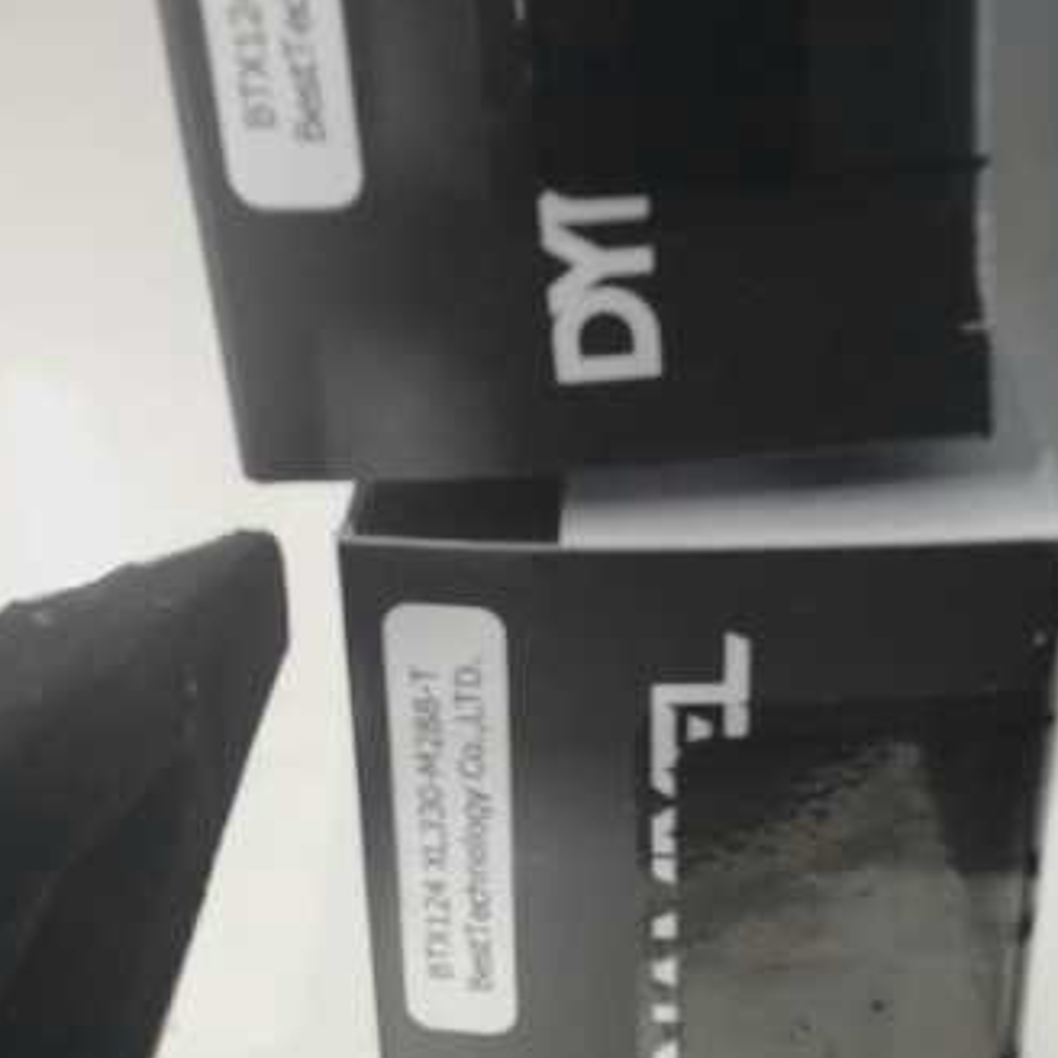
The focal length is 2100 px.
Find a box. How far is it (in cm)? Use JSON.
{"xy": [575, 40], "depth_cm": 11.6}
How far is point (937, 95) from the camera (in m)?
0.117
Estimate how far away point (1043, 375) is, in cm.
18.3
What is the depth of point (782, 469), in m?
0.138
